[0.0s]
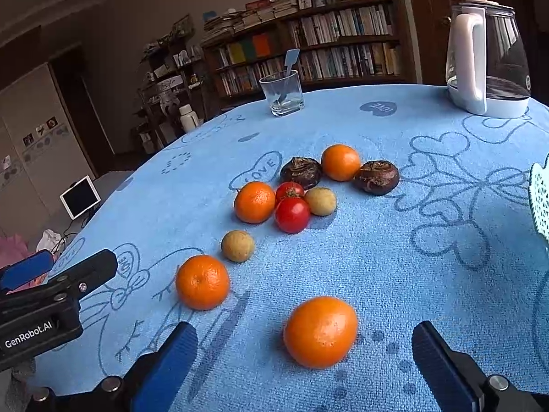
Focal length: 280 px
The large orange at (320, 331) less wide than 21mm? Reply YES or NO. NO
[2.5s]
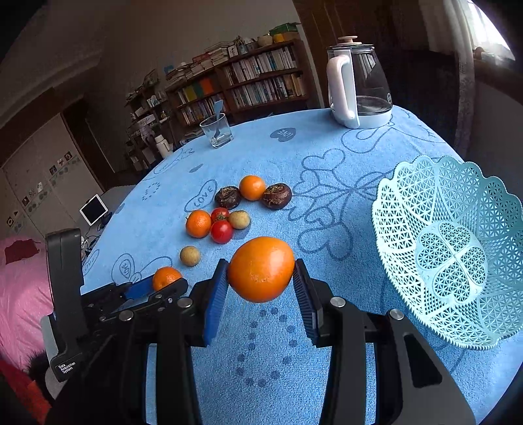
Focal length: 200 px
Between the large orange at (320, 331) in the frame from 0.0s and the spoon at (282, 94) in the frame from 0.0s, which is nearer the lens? large orange
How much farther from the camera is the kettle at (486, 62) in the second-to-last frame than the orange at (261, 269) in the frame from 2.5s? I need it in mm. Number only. 175
